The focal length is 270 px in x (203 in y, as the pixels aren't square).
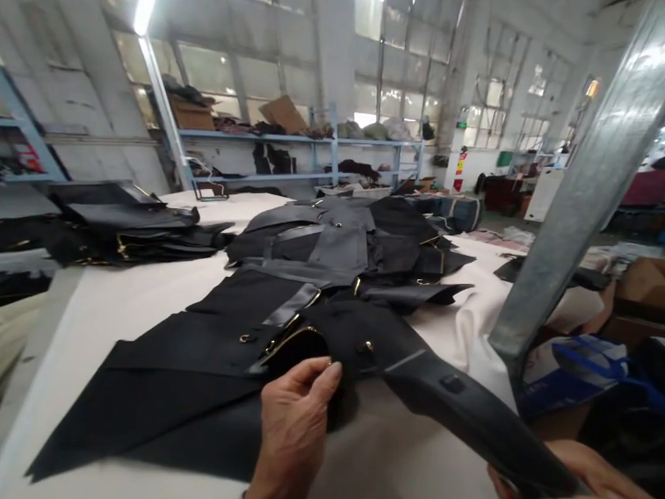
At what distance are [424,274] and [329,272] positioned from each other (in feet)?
0.828

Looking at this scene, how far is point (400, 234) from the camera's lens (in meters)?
0.791

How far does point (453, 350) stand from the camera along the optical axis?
0.421m

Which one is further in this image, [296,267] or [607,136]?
[296,267]

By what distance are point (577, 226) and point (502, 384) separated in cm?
31.5

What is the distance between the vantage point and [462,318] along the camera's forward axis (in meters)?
0.463

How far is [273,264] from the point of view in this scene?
719 millimetres

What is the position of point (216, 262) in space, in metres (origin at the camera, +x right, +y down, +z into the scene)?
(-0.365, 0.060, 0.919)

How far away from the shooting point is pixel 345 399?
13.97 inches

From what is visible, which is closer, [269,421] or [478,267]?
[269,421]

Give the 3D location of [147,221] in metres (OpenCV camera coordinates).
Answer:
(-0.619, -0.121, 1.016)

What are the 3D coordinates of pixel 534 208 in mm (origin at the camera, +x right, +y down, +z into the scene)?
(273, -74, 345)

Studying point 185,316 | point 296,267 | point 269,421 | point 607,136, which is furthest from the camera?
point 296,267

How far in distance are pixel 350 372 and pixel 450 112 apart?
678.1 centimetres

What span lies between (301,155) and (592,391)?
4403 mm

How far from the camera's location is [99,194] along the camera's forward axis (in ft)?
3.374

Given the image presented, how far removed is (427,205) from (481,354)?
1.933 m

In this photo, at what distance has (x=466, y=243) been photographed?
95.4cm

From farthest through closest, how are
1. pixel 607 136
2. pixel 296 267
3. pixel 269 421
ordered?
1. pixel 296 267
2. pixel 607 136
3. pixel 269 421

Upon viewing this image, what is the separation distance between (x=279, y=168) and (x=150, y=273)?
3734mm

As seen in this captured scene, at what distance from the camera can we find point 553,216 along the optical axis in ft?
0.988

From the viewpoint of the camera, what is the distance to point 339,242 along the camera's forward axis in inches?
29.12

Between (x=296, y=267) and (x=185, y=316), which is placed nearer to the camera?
(x=185, y=316)
